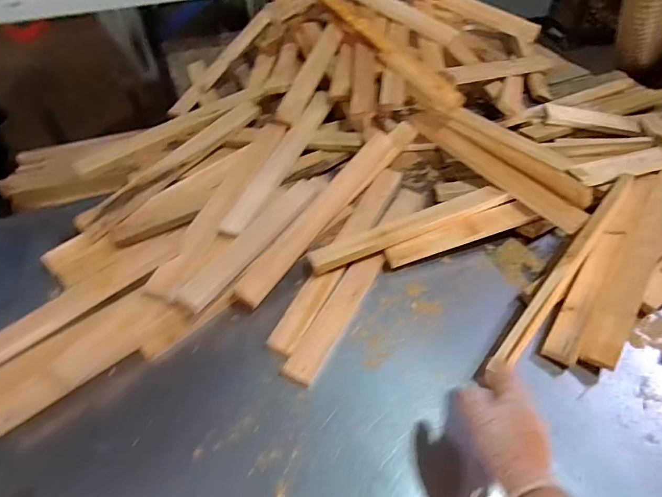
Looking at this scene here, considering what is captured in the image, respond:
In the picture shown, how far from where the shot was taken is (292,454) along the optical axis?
581 millimetres

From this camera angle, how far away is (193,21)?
1.987 metres

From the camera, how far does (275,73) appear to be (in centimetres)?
109.3

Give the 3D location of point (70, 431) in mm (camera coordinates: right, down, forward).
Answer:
(-386, 270, 608)

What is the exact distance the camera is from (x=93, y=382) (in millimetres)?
651

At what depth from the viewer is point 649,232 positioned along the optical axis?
77.2 cm

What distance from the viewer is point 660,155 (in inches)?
32.23

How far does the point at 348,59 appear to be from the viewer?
3.459 feet

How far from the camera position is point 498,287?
0.773 meters

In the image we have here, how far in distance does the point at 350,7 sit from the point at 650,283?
38.64 inches

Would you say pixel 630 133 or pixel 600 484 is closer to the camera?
pixel 600 484

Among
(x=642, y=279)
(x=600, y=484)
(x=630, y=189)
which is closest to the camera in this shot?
(x=600, y=484)

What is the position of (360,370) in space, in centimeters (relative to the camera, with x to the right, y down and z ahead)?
(4.8, 19.6, 65.9)

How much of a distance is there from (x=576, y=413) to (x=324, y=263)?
0.465m

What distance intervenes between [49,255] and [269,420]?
1.720 ft

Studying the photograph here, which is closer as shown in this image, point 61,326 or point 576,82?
point 61,326

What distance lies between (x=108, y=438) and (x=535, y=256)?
0.815 metres

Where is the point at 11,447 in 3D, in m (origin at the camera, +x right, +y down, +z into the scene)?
(-0.459, 0.286, 0.592)

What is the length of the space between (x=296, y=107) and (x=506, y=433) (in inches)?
32.88

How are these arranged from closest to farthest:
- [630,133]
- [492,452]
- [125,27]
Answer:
[492,452]
[630,133]
[125,27]

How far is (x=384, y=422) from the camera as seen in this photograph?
0.609m

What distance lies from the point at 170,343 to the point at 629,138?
1190mm

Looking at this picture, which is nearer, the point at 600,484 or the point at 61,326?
the point at 600,484
